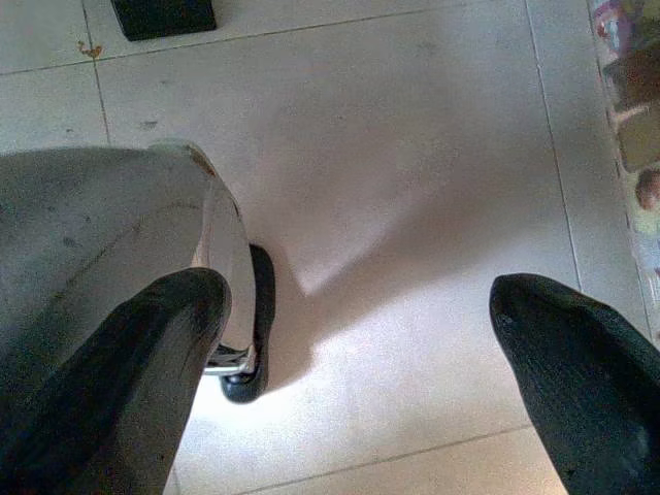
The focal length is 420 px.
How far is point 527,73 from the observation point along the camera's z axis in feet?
1.984

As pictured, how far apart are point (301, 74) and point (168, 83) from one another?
182 mm

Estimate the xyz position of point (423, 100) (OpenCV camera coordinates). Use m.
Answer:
(0.133, -0.203, 0.595)

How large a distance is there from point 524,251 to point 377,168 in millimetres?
248

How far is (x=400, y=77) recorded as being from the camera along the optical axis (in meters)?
0.593

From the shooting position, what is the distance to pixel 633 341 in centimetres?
6.5

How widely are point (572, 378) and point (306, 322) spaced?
1.740 ft

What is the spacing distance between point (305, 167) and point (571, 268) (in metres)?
0.422

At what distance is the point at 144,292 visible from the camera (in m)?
0.079

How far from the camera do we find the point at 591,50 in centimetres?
61.0

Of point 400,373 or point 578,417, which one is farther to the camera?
point 400,373

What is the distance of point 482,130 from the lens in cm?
60.2

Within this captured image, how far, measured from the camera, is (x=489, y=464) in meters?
0.603

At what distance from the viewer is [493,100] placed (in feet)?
1.976

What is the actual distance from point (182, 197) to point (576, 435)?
139 mm

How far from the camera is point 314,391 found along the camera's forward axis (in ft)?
1.941

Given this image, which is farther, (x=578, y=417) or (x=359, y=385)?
(x=359, y=385)

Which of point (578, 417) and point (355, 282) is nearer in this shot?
point (578, 417)

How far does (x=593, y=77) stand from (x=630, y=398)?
701 millimetres

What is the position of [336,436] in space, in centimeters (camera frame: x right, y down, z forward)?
(0.9, 27.9, 60.0)

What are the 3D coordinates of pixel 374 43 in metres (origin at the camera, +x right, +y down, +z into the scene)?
(0.063, -0.281, 0.589)
